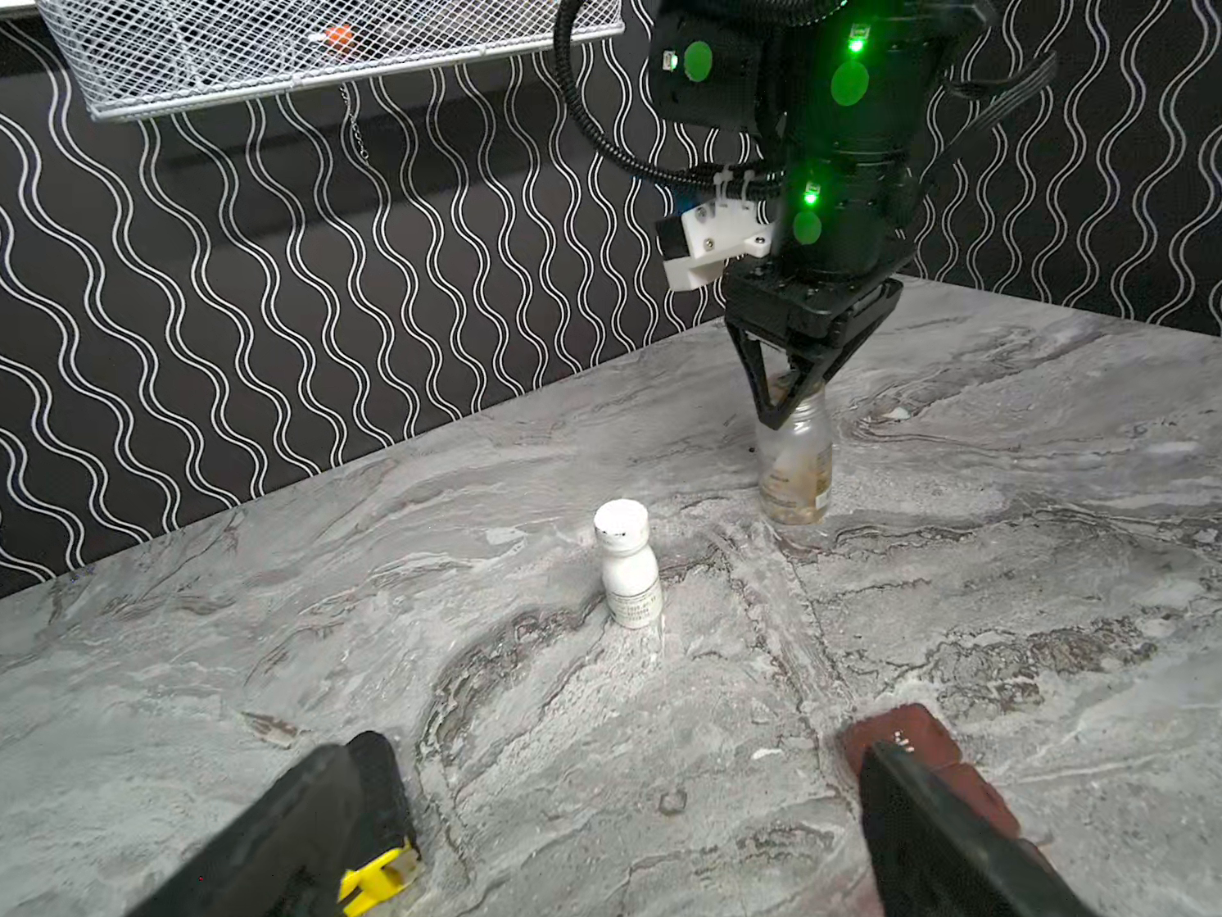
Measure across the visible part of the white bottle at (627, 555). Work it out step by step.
Actual size ≈ 7.7 cm
Endpoints: (618, 499), (639, 628)
Apparent size = √((639 - 618)² + (628 - 499)²) = 131 px
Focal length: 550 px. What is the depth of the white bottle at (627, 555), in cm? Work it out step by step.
Distance = focal length × actual size / apparent size = 550 × 7.7 / 131 = 32.3 cm
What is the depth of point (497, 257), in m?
0.623
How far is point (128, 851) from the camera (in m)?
0.282
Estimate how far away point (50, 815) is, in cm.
30.5
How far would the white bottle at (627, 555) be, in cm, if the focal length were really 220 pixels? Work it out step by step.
Distance = focal length × actual size / apparent size = 220 × 7.7 / 131 = 12.9 cm
